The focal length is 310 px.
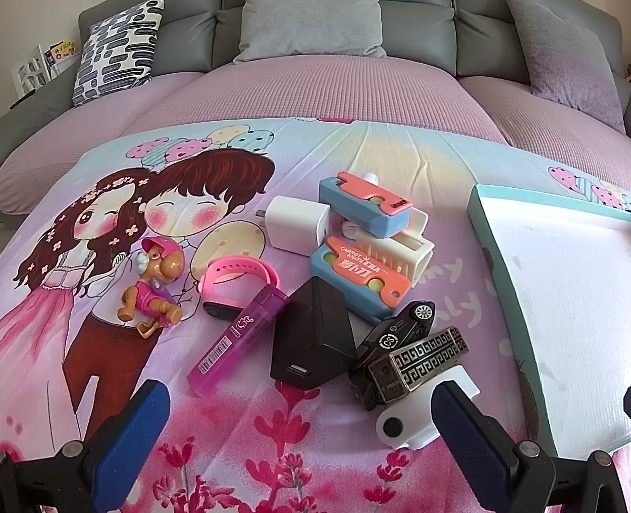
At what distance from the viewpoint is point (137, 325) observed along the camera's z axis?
19.0 centimetres

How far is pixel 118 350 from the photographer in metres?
0.184

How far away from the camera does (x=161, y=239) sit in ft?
0.705

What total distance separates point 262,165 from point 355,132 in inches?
5.19

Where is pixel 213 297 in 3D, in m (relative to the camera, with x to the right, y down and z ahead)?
(-0.068, 0.026, 0.199)

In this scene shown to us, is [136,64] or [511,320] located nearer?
[511,320]

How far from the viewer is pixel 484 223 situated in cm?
21.9

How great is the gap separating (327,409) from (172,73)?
1.132 m

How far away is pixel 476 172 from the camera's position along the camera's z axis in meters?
0.307

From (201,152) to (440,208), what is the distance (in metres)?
0.279

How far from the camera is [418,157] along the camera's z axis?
12.78 inches

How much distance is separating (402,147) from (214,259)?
24.9cm

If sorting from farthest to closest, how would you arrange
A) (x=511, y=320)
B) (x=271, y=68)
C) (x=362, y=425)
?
(x=271, y=68)
(x=511, y=320)
(x=362, y=425)

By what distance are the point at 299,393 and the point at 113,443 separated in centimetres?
12.0

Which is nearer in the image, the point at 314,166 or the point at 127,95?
the point at 314,166

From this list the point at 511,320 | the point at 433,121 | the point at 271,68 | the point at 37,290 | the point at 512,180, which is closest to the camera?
the point at 511,320

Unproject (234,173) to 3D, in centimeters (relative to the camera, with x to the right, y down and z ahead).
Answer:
(-8.4, -8.9, 31.2)

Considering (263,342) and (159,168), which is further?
(159,168)

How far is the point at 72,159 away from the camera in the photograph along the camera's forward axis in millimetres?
558

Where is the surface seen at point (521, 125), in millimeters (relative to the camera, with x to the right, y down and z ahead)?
(400, -268, 469)

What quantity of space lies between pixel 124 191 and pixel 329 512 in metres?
0.364

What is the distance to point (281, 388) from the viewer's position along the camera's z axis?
168 millimetres

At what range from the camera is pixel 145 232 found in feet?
0.884
